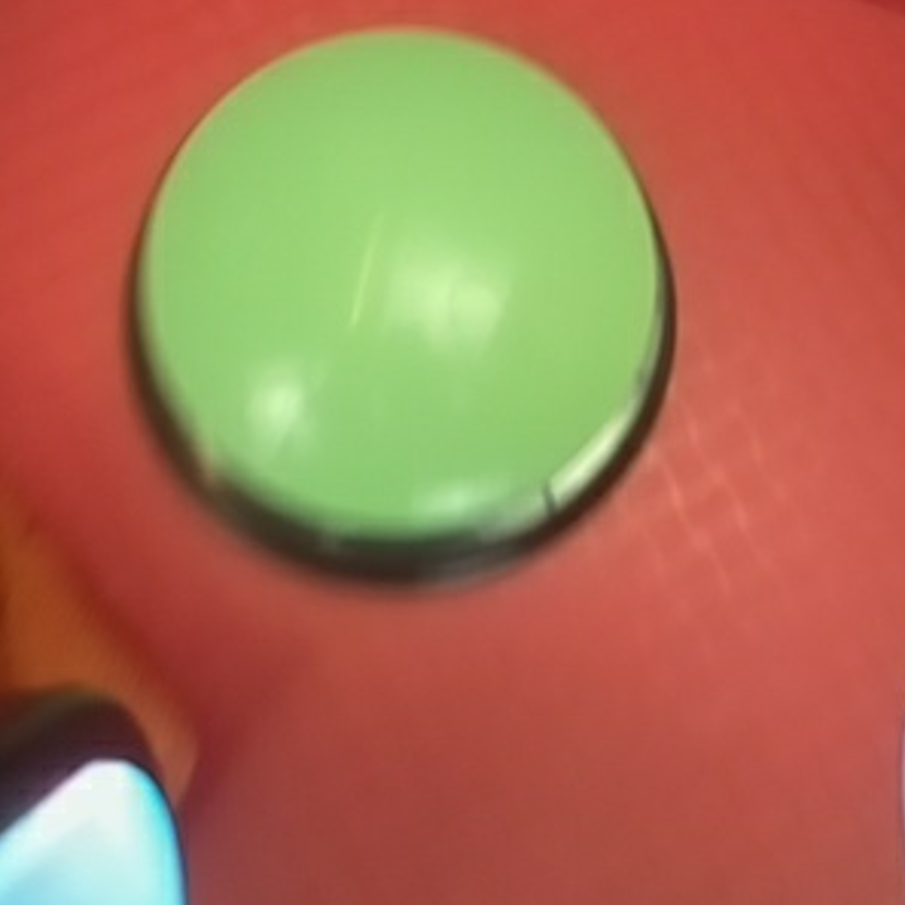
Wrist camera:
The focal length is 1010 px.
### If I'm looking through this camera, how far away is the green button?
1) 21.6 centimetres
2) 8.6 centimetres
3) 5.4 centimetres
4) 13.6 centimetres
4) 13.6 centimetres

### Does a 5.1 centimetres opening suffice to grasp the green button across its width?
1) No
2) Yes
1) No

